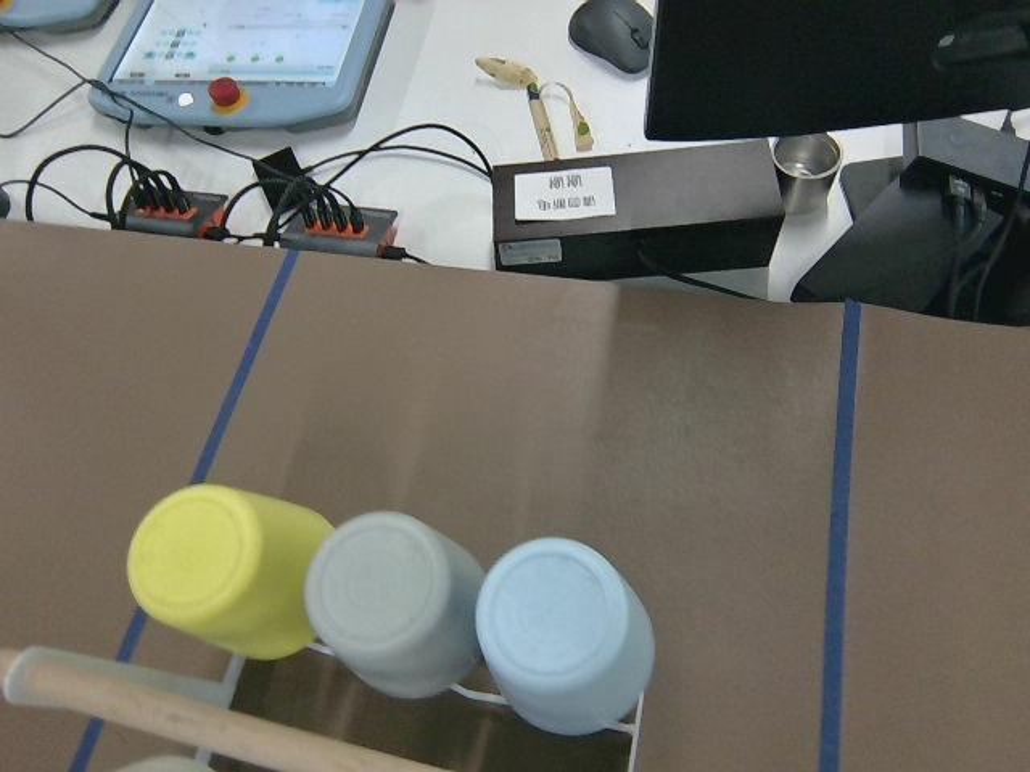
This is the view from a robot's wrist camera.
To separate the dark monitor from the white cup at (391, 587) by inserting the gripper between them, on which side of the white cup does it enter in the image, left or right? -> right
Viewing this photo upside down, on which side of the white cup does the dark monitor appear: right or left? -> left
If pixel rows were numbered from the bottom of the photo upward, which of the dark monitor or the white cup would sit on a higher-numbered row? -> the dark monitor
